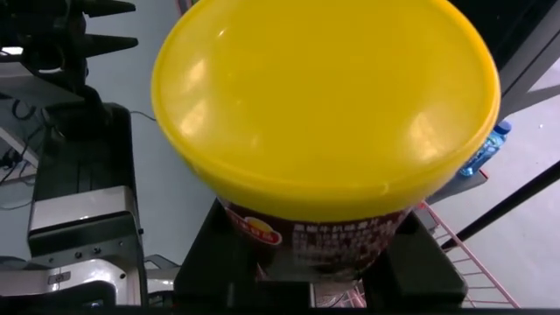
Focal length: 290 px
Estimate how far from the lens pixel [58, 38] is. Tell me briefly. In this image, the depth of pixel [58, 38] is roughly 0.395 meters.
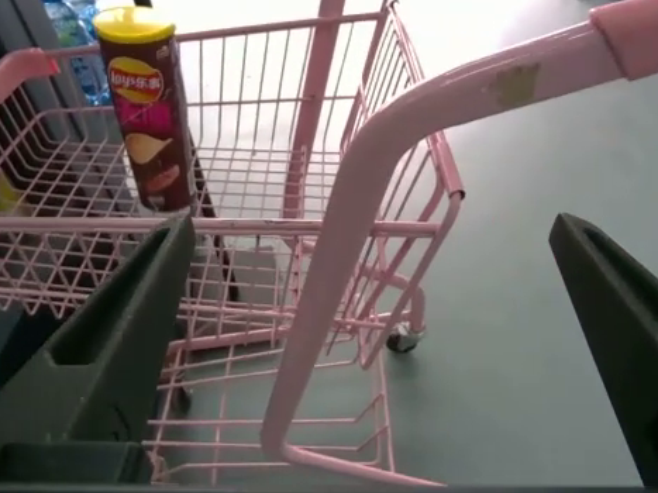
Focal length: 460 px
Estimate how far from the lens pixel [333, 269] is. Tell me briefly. In this image, the depth of pixel [333, 269] is roughly 0.285 meters.
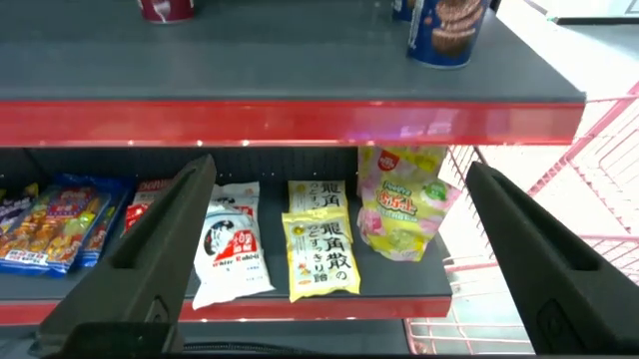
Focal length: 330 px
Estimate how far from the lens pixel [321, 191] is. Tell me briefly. In this image, the depth of pixel [321, 191] is roughly 0.726 meters.
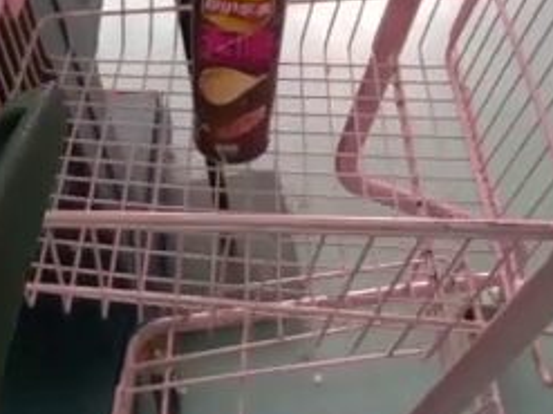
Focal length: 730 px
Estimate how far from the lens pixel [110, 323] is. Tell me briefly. In this image, the depth of pixel [110, 323] is roughly 1.022 meters.
